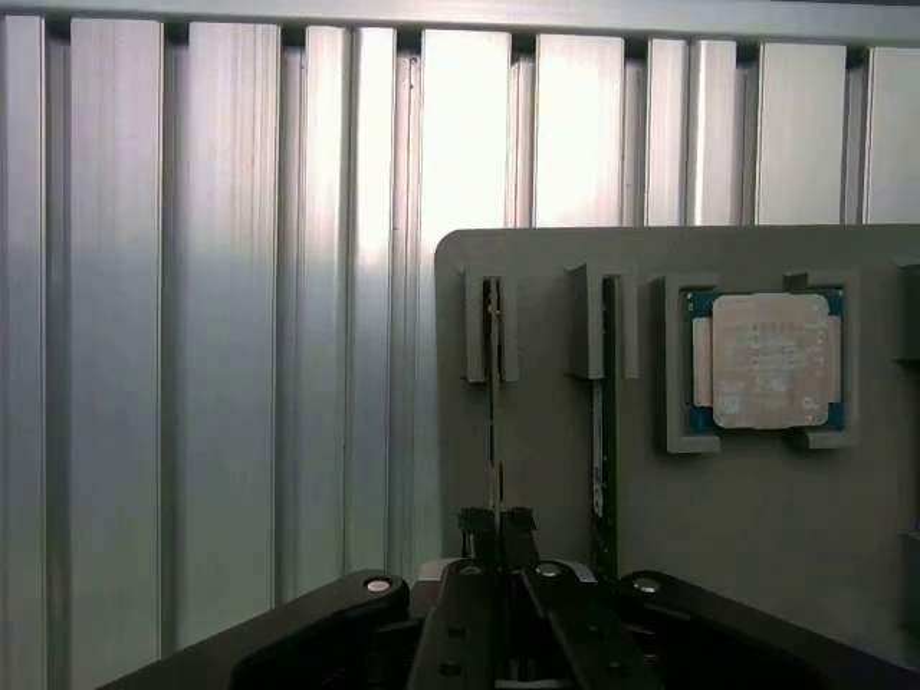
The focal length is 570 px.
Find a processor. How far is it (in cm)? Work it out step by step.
Position in the image: (769, 361)
Endpoints: (692, 361), (841, 361)
Apparent span = 841 − 692 = 149 px
Actual span ≈ 4.9 cm
Distance from the camera = focal length × actual span / apparent span = 570 × 4.9 / 149 = 18.7 cm
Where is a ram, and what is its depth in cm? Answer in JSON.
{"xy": [492, 390], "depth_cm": 16.6}
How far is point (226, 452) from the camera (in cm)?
19.3
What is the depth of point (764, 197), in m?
0.197
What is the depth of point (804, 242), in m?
0.192
